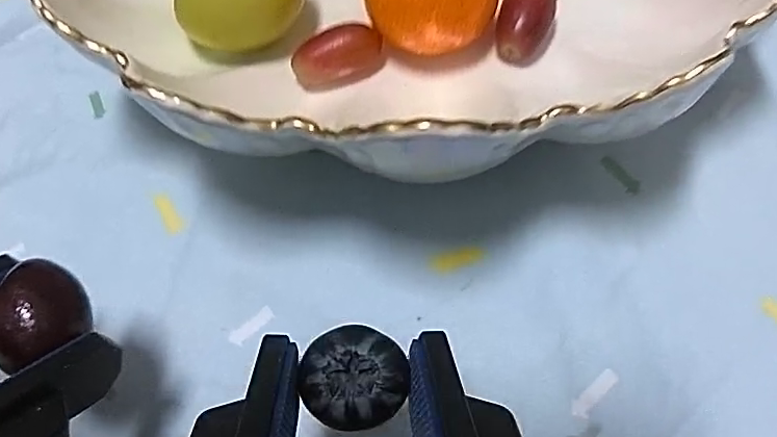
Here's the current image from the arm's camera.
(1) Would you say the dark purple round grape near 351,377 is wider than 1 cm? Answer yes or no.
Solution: yes
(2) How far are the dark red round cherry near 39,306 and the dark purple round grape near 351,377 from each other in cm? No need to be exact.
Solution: around 7 cm
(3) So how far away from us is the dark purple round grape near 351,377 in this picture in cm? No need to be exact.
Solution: around 11 cm
